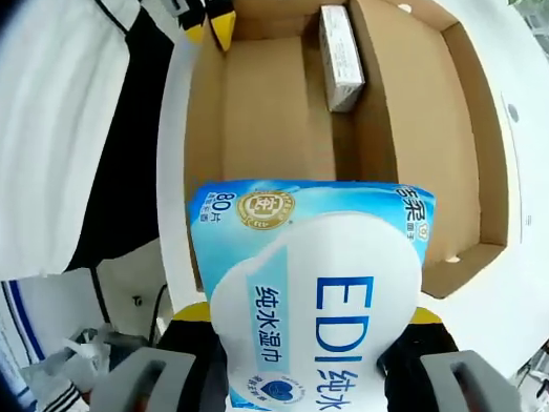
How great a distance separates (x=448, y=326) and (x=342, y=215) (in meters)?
0.33

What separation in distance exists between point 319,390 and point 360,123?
8.81 inches

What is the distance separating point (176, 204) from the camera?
0.25 metres

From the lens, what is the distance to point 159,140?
0.838 feet

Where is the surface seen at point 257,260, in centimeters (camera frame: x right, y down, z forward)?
(-0.5, 1.7, 6.8)

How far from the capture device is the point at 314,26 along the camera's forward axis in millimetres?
210

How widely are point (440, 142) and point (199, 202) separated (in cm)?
20.2

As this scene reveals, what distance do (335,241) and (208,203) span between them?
0.05 meters

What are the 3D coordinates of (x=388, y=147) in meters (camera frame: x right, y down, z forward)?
(0.086, -0.045, 0.148)

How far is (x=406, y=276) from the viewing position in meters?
0.06

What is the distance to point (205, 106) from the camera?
0.18 m

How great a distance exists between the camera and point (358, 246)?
0.206 ft

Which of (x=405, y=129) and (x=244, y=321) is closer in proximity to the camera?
(x=244, y=321)

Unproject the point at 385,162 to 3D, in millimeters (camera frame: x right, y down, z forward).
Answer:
(88, -35, 158)

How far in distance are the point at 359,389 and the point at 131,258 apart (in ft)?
4.77

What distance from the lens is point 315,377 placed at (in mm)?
68

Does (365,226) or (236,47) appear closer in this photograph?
(365,226)

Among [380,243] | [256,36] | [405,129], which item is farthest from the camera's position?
[256,36]

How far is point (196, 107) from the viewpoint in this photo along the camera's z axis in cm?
16.5

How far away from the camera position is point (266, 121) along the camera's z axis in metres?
0.24

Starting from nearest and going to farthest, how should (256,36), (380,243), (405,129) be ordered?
(380,243) → (405,129) → (256,36)

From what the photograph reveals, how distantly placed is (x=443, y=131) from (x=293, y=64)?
7.51 inches

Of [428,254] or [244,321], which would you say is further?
[428,254]
